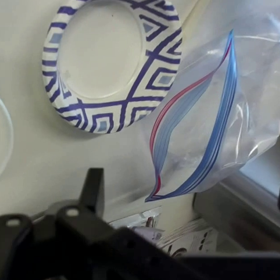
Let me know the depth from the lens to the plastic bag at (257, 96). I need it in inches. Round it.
16in.
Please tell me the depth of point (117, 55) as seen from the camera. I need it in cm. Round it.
35cm.
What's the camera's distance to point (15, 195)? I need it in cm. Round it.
35cm.
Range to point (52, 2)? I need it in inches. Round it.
11in.
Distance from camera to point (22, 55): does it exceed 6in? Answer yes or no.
Yes.
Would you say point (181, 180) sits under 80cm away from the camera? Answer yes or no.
Yes.
